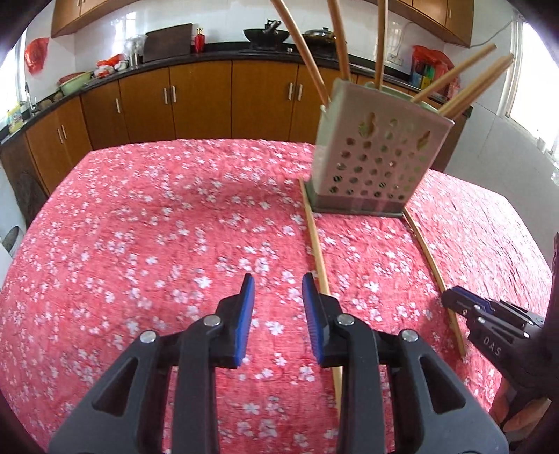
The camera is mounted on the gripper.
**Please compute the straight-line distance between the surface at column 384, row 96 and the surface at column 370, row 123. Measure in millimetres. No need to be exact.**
roughly 28 millimeters

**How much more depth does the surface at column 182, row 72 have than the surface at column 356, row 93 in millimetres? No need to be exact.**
roughly 778 millimeters

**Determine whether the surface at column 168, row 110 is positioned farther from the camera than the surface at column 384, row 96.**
yes

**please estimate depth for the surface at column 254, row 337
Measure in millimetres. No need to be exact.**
roughly 141 millimeters

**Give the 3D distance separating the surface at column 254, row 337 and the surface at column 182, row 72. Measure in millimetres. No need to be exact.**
roughly 1367 millimeters

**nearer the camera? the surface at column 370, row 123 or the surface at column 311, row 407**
the surface at column 311, row 407

